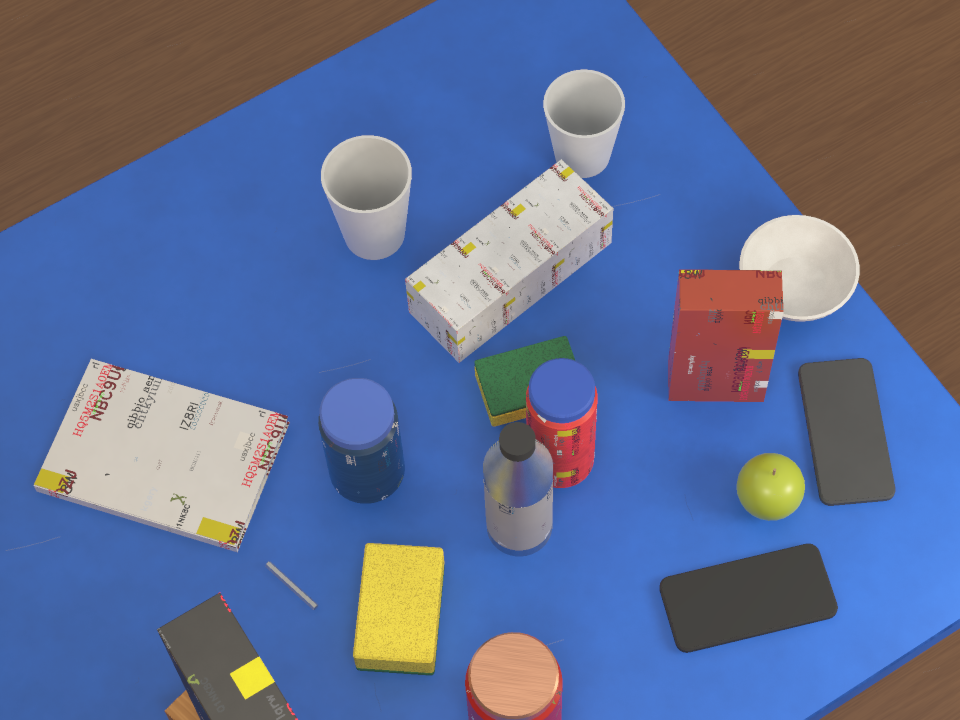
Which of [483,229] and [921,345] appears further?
[921,345]

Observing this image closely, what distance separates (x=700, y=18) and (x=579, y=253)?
1.091 meters

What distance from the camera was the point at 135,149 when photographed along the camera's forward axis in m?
2.922

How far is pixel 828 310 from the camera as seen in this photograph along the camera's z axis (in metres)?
1.972

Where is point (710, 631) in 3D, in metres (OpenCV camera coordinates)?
(0.201, 0.237, 1.849)

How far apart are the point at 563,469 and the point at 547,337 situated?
16.4 centimetres

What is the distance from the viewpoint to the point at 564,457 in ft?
6.087

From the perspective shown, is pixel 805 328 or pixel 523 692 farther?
pixel 805 328

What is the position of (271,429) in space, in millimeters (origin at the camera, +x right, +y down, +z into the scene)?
(-191, 64, 1941)

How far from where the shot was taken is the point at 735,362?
1884 millimetres

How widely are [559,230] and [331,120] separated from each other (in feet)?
0.941

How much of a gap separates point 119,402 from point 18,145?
1073mm

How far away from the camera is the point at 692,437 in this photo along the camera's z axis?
1942 millimetres

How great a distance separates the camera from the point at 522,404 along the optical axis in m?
1.929

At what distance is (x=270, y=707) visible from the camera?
4.894 ft

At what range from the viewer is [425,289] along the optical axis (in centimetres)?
194.2
